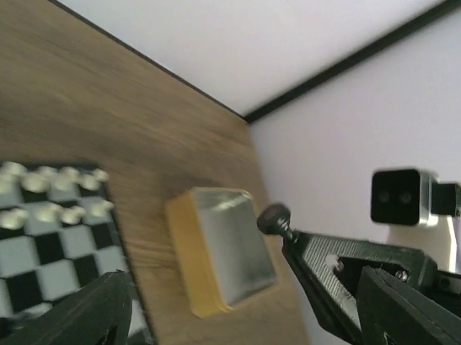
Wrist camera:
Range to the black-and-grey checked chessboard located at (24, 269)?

29.5 cm

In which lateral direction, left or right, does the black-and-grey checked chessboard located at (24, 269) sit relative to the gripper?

left

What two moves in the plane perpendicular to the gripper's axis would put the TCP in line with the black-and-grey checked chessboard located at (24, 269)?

19.8 cm to the left and 13.5 cm down

